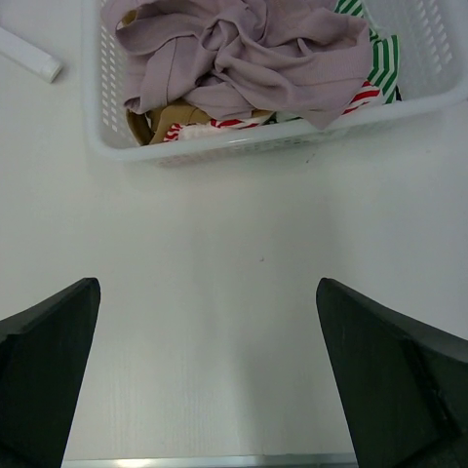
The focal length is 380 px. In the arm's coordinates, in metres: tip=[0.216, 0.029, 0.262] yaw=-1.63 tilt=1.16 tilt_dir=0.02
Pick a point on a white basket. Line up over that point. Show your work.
White basket: pixel (440, 72)
Spot straight below the gripper: (255, 326)
Offset right in the image ≈ 0.182 m
Offset up in the image ≈ 0.214 m
Image right, in the arm's axes = (cos(yaw), sin(yaw)) = (cos(-1.63), sin(-1.63)) = (-0.059, -0.998)
Image up, in the arm's axes = (-sin(yaw), cos(yaw)) = (0.998, -0.059)
Move = offset right × image right + offset up × image up = 0.182 × (-0.059, -0.998) + 0.214 × (0.998, -0.059) = (0.203, -0.194) m
New position = tip + move = (0.216, 0.029) + (0.203, -0.194) = (0.419, -0.165) m
Length of the move = √(0.203² + (-0.194)²) = 0.281 m
Lined up before the move (within 0.02 m)? 0.281 ≥ 0.02, so no
